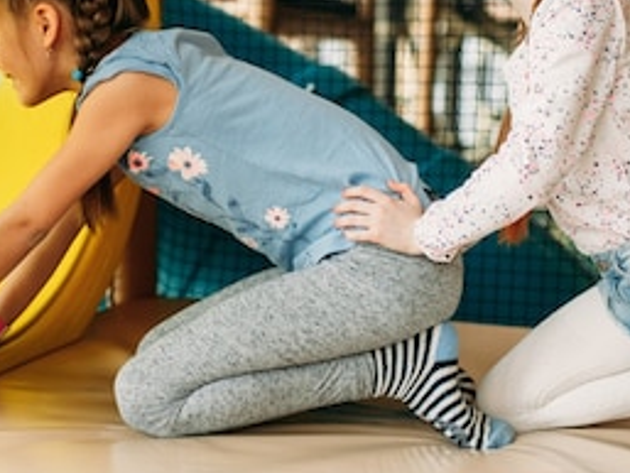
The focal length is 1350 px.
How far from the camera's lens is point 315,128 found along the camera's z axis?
1582 mm

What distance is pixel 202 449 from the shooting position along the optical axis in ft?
4.77

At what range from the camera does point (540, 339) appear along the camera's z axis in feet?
5.37

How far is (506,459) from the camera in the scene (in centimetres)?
148

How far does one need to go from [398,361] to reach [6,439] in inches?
17.4

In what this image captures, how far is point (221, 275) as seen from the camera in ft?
7.90

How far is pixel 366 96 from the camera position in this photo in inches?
99.8

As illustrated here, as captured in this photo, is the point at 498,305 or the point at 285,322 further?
the point at 498,305

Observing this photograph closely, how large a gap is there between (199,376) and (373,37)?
2.41m

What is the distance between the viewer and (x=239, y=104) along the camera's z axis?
1.58 meters

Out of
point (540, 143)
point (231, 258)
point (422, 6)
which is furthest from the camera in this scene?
point (422, 6)

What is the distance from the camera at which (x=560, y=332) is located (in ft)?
5.34

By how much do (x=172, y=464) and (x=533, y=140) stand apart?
0.51 m

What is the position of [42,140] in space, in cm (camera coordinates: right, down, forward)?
(-44, -15, 213)

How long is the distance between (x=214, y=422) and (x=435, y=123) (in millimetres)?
2201

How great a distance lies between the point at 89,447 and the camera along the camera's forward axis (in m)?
1.44

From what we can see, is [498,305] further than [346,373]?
Yes

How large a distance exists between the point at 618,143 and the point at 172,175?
0.51 metres

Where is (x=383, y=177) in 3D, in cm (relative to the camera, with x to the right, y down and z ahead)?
(8, -7, 157)

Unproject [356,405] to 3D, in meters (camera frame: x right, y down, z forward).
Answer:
(0.05, 0.21, 1.70)

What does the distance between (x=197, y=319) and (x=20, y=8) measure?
1.42ft

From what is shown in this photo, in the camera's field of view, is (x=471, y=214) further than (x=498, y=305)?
No

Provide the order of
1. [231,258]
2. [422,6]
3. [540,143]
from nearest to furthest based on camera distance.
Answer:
[540,143], [231,258], [422,6]
